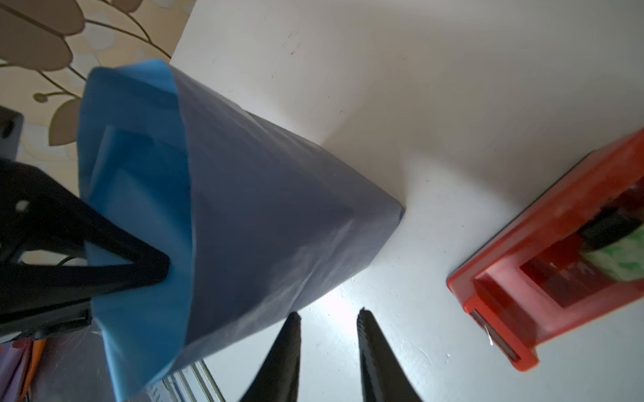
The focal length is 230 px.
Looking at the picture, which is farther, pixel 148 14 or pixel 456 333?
pixel 148 14

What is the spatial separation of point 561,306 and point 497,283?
0.032 metres

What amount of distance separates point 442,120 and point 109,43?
0.669 meters

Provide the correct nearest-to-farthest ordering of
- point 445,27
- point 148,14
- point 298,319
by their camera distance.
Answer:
point 298,319
point 445,27
point 148,14

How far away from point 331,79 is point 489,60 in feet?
0.546

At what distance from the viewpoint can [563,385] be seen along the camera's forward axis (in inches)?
6.78

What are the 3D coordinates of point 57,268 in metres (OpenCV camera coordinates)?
(-0.129, 0.031, 0.115)

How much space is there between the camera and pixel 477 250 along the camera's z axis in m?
0.203

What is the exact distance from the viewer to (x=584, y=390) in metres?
0.167

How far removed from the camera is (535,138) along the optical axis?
191 mm

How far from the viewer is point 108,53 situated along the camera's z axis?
0.489m

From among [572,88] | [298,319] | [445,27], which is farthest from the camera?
[445,27]

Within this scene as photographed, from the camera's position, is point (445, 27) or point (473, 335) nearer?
point (473, 335)

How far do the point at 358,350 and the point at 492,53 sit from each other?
10.62 inches

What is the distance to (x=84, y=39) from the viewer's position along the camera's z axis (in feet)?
1.501

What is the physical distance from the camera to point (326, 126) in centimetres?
28.6

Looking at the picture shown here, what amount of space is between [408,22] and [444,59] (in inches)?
2.45

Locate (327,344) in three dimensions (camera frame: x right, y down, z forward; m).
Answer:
(0.007, 0.149, 0.258)

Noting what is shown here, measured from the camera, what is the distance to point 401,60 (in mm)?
251

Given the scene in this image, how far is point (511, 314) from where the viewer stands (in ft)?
0.507

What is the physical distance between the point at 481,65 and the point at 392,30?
104mm

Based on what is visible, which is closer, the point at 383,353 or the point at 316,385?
the point at 383,353

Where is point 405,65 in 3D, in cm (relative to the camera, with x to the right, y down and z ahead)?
(9.3, -13.9, 24.8)
